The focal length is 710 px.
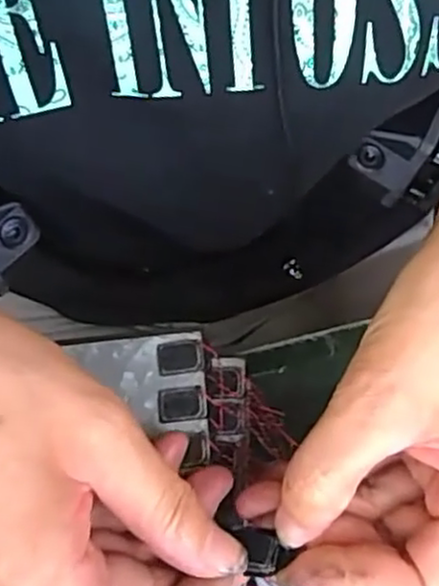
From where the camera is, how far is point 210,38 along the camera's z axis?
224 millimetres

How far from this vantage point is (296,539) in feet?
0.72

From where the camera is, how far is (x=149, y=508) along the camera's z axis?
207 millimetres

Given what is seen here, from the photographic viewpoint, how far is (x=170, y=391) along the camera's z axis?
0.28m

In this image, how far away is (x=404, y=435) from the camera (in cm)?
20.6

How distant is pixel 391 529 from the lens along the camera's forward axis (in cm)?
22.5

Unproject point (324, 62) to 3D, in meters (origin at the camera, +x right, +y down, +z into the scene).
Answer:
(0.034, -0.073, 0.229)

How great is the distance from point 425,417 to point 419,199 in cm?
11.5

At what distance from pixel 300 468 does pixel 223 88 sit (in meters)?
0.12

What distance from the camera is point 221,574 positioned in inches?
8.34

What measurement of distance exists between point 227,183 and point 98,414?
116mm

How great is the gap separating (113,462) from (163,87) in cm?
11.9

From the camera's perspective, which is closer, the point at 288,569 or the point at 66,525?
the point at 66,525

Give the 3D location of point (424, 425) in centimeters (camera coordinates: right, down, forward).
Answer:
(6.1, 3.9, 20.6)

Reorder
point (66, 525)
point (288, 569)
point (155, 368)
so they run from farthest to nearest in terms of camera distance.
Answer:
point (155, 368) > point (288, 569) > point (66, 525)

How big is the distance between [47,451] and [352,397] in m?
0.09

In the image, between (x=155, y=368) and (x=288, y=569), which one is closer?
(x=288, y=569)

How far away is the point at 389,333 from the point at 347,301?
0.820 feet

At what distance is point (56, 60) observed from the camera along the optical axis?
220mm

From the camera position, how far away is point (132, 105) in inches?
9.37

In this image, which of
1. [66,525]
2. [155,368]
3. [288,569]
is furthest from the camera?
[155,368]

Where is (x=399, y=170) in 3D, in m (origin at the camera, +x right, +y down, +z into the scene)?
(0.069, -0.047, 0.270)
